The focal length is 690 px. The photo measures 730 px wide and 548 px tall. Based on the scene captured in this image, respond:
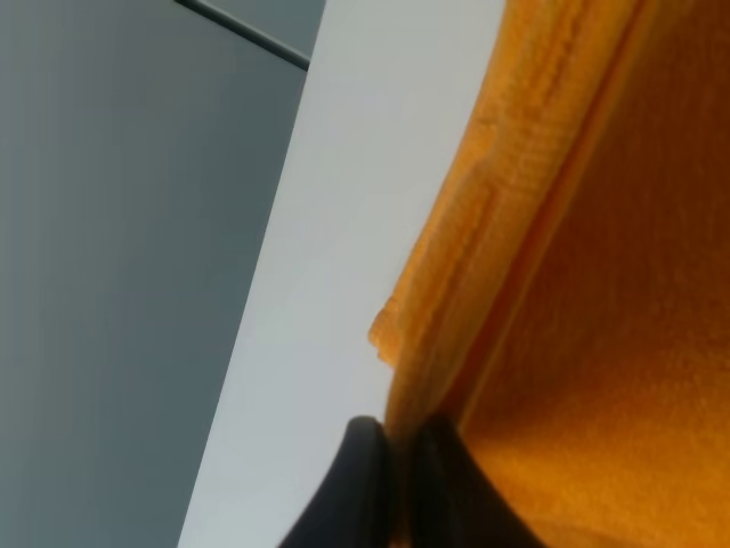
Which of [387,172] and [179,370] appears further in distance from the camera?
[179,370]

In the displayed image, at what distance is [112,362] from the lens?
392 mm

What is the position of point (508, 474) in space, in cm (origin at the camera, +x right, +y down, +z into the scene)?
(3.0, 4.3, 15.4)

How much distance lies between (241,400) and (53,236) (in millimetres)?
148

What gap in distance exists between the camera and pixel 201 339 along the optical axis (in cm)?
41.5

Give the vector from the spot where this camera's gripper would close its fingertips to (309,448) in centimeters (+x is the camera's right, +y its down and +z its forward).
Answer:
(-2.7, 3.5, 14.2)

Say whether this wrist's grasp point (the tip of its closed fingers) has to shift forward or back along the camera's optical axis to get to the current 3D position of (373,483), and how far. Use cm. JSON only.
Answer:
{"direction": "back", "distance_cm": 2.6}

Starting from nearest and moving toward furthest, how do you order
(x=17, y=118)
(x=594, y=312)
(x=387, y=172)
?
(x=594, y=312) < (x=387, y=172) < (x=17, y=118)

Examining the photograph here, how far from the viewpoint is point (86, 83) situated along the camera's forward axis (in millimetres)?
348

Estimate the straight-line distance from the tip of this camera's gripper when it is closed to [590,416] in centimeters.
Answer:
5.0

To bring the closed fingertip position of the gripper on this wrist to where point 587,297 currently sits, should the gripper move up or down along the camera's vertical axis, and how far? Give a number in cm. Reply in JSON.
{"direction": "up", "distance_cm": 2.6}

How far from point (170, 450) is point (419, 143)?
27.3 cm

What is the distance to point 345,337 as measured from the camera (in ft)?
0.854

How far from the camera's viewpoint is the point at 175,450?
0.427 m

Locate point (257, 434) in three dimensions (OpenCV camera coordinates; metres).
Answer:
(-0.047, 0.064, 0.284)

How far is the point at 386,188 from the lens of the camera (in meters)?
0.256

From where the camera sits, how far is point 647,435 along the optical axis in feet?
0.483

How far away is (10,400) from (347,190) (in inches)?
9.23

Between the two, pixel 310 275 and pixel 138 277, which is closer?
pixel 310 275

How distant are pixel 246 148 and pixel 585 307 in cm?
28.6

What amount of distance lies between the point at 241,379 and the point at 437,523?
0.682 feet

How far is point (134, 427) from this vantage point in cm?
40.9

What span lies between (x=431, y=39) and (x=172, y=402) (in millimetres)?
271

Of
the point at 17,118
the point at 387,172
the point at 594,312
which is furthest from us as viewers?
the point at 17,118

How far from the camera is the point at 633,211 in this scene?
0.147 meters

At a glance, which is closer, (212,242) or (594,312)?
(594,312)

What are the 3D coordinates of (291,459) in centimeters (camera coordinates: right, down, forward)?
(-3.1, 7.1, 27.1)
